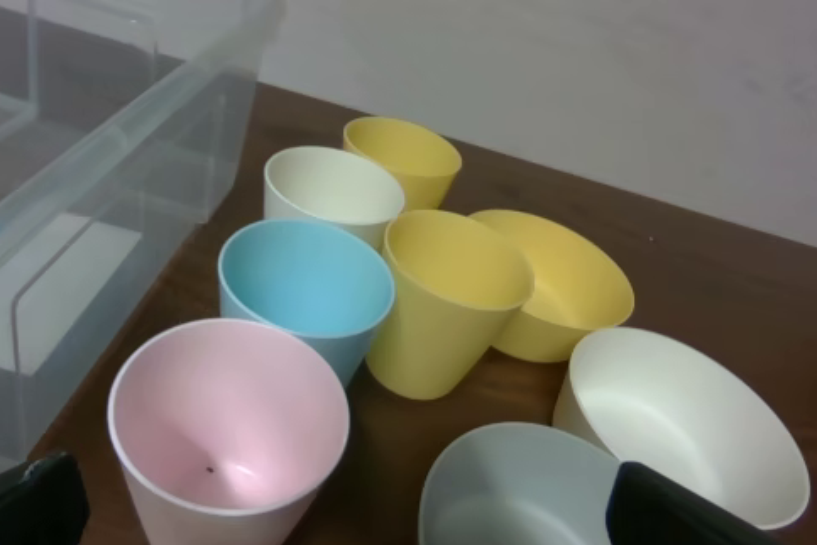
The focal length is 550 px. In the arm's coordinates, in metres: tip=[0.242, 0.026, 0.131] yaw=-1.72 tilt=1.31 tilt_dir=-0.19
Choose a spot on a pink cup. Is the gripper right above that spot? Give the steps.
Pink cup: at (230, 442)
Where the gripper would land: below the picture
Gap right in the picture ~ -0.027 m
Gap up in the picture ~ 0.095 m
Picture right, in the arm's axes = (cos(yaw), sin(yaw)) = (cos(-1.72), sin(-1.72)) = (-0.149, -0.989)
Picture up, in the arm's axes = (-sin(yaw), cos(yaw)) = (0.989, -0.149)
Move = gap right * picture right + gap up * picture up = -0.027 * (-0.149, -0.989) + 0.095 * (0.989, -0.149) = (0.098, 0.013) m
New position = tip + move = (0.242, 0.026) + (0.098, 0.013) = (0.340, 0.039) m
Distance to move = sqrt(0.098**2 + 0.013**2) = 0.099 m
Lined up (within 0.02 m)? 0.099 >= 0.02, so no
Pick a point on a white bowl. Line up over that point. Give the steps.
White bowl: at (674, 422)
Where the gripper would land: below the picture
Gap right in the picture ~ 0.228 m
Gap up in the picture ~ 0.157 m
Picture right, in the arm's axes = (cos(yaw), sin(yaw)) = (cos(-1.72), sin(-1.72)) = (-0.149, -0.989)
Picture up, in the arm's axes = (-sin(yaw), cos(yaw)) = (0.989, -0.149)
Move = gap right * picture right + gap up * picture up = 0.228 * (-0.149, -0.989) + 0.157 * (0.989, -0.149) = (0.121, -0.249) m
New position = tip + move = (0.242, 0.026) + (0.121, -0.249) = (0.363, -0.223) m
Distance to move = sqrt(0.121**2 + (-0.249)**2) = 0.277 m
Lined up already (within 0.02 m)? 0.277 >= 0.02, so no
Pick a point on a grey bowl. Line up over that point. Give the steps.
Grey bowl: at (530, 518)
Where the gripper would land: below the picture
Gap right in the picture ~ 0.117 m
Gap up in the picture ~ 0.084 m
Picture right, in the arm's axes = (cos(yaw), sin(yaw)) = (cos(-1.72), sin(-1.72)) = (-0.149, -0.989)
Picture up, in the arm's axes = (-sin(yaw), cos(yaw)) = (0.989, -0.149)
Move = gap right * picture right + gap up * picture up = 0.117 * (-0.149, -0.989) + 0.084 * (0.989, -0.149) = (0.066, -0.128) m
New position = tip + move = (0.242, 0.026) + (0.066, -0.128) = (0.308, -0.102) m
Distance to move = sqrt(0.066**2 + (-0.128)**2) = 0.144 m
Lined up already (within 0.02 m)? 0.144 >= 0.02, so no
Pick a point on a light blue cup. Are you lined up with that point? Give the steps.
Light blue cup: at (307, 291)
Where the gripper would land: below the picture
Gap right in the picture ~ -0.002 m
Gap up in the picture ~ 0.166 m
Picture right, in the arm's axes = (cos(yaw), sin(yaw)) = (cos(-1.72), sin(-1.72)) = (-0.149, -0.989)
Picture up, in the arm's axes = (-sin(yaw), cos(yaw)) = (0.989, -0.149)
Move = gap right * picture right + gap up * picture up = -0.002 * (-0.149, -0.989) + 0.166 * (0.989, -0.149) = (0.164, -0.023) m
New position = tip + move = (0.242, 0.026) + (0.164, -0.023) = (0.406, 0.003) m
Distance to move = sqrt(0.164**2 + (-0.023)**2) = 0.166 m
Lined up (within 0.02 m)? 0.166 >= 0.02, so no
